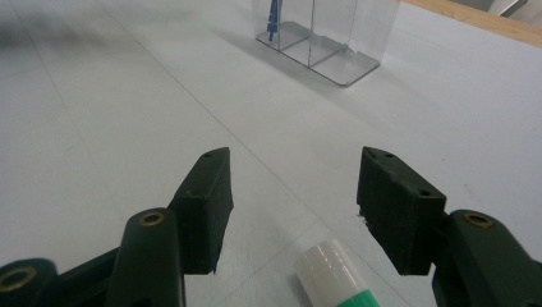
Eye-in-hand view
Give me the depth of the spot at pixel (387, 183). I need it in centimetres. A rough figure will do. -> It's roughly 8 cm from the lens.
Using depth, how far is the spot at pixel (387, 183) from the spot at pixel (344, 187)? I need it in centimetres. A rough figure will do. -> About 10 cm, straight-line.
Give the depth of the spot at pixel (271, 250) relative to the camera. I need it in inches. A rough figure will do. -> Depth: 6 in.
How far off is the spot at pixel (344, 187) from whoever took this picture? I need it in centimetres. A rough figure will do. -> Approximately 18 cm.
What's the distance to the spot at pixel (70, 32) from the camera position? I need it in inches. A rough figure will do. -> Depth: 13 in.
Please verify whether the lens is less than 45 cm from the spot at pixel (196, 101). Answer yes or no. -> Yes
